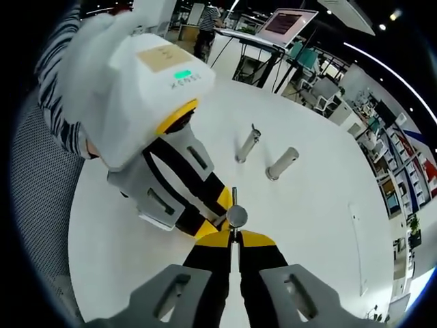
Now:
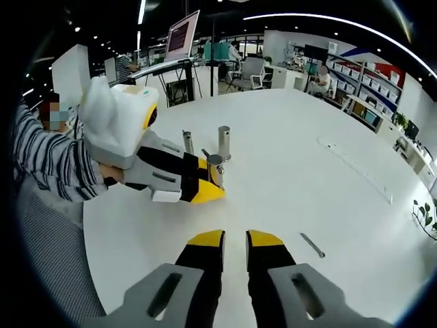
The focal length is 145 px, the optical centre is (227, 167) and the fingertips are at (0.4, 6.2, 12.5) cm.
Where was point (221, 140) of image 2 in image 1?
[281, 160]
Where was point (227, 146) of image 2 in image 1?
[283, 168]
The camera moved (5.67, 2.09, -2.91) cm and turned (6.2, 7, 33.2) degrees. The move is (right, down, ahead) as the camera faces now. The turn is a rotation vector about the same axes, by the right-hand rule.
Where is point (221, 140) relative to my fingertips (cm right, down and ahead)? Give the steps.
Match in image 1: (281, 160)
Lens distortion: too large to triangulate
Estimated depth: about 24.4 cm
Right of the camera = (x - centre x) * depth / focal length = (221 - 227) * 24.4 / 145 = -1.0 cm
Down from the camera = (y - centre y) * depth / focal length = (140 - 167) * 24.4 / 145 = -4.5 cm
Offset = (right, down, depth) - fingertips = (-1.0, -4.5, 24.4) - (0.4, 6.2, 12.5) = (-1.4, -10.7, 11.9) cm
Would closing now pinch that exact spot? no
